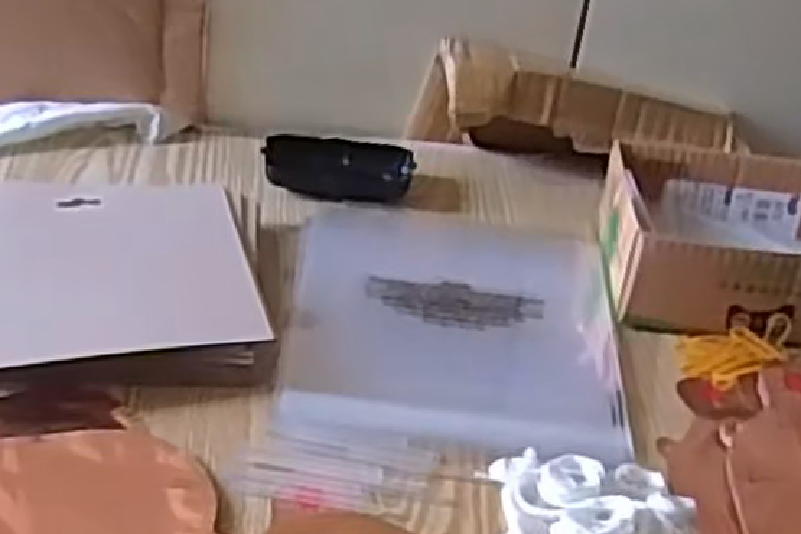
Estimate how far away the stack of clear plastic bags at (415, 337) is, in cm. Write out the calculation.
Endpoints: (249, 455), (634, 455)
Real size ≈ 24.2 cm
Size in the image = 634 − 249 = 385 px
Focal length ≈ 1130 px
Distance = focal length × real size ÷ size in the image = 1130 × 24.2 ÷ 385 = 71.0 cm
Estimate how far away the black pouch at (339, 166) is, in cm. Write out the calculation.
Endpoints: (263, 164), (414, 172)
Real size ≈ 11.0 cm
Size in the image = √((414 − 263)² + (172 − 164)²) = 151 px
Distance = focal length × real size ÷ size in the image = 1130 × 11.0 ÷ 151 = 82.3 cm
